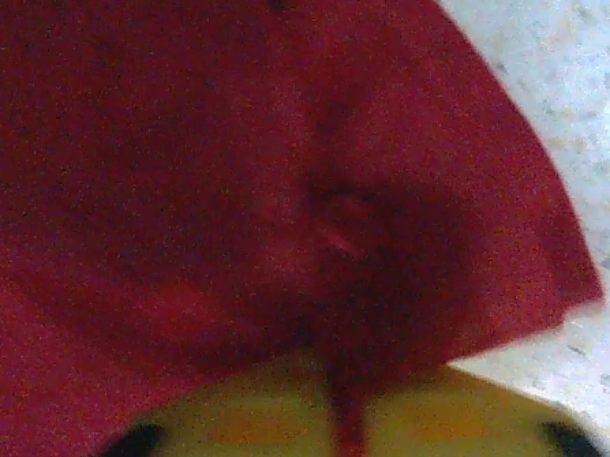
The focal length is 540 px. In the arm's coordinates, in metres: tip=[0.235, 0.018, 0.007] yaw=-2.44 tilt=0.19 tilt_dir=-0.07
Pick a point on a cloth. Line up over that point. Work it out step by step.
Cloth: at (208, 145)
Going straight down, the gripper lands at: (349, 368)
Offset right in the picture ≈ -0.021 m
Offset up in the picture ≈ 0.040 m
Picture right, in the arm's axes = (cos(yaw), sin(yaw)) = (cos(-2.44), sin(-2.44)) = (-0.764, -0.645)
Picture up, in the arm's axes = (-sin(yaw), cos(yaw)) = (0.645, -0.764)
Move = offset right * picture right + offset up * picture up = -0.021 * (-0.764, -0.645) + 0.040 * (0.645, -0.764) = (0.042, -0.017) m
Goal = tip + move = (0.235, 0.018) + (0.042, -0.017) = (0.277, 0.001) m
Distance to move = sqrt(0.042^2 + (-0.017)^2) = 0.045 m
Lined up to begin with (within 0.02 m)? 0.045 >= 0.02, so no
